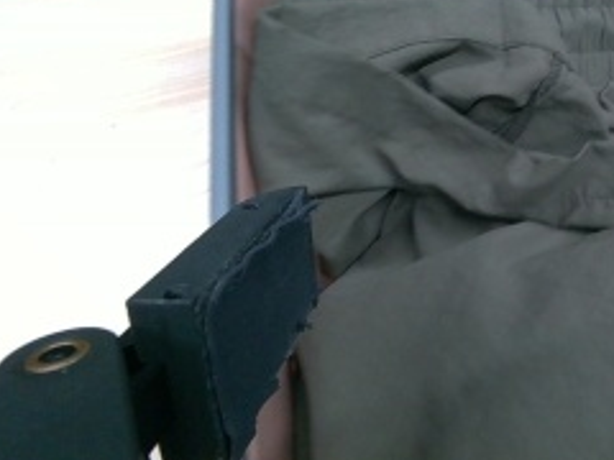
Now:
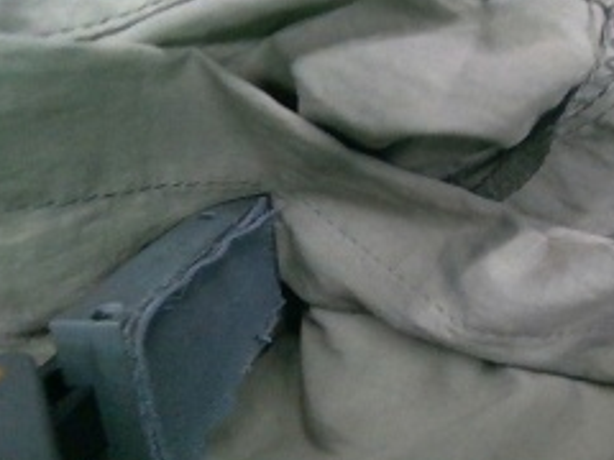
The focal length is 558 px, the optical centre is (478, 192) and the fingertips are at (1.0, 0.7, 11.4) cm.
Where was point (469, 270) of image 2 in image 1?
[497, 174]
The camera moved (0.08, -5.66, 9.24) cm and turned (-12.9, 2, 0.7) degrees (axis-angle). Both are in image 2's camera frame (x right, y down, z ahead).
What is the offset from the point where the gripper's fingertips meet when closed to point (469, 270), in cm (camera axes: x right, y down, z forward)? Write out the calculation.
Match in image 1: (497, 174)
Lens distortion: small
With the camera's turn undone = (497, 174) rotated by (12.9, -2, -0.7) degrees = (477, 45)
Parallax in y = 45 − 270 = -225 px
Pixels from centre = 45 − 192 = -147 px
Depth = (focal length × move down − pixels from centre × move ahead) / parallax = (558 × (-5.66) − (-147) × 9.24) / (-225) = (-3158.28 − (-1358.28)) / (-225) = -1800 / (-225) = 8.0 cm
Right of the camera = (x − centre x) × depth / focal length = (469 − 478) × 8.0 / 558 = -0.1 cm
Down from the camera = (y − centre y) × depth / focal length = (270 − 192) × 8.0 / 558 = 1.1 cm
From the fingertips = (right, down, depth) − fingertips = (-0.1, 1.1, 8.0) − (1.0, 0.7, 11.4) = (-1.1, 0.4, -3.4) cm
Would the fingertips close on that exact spot? maybe
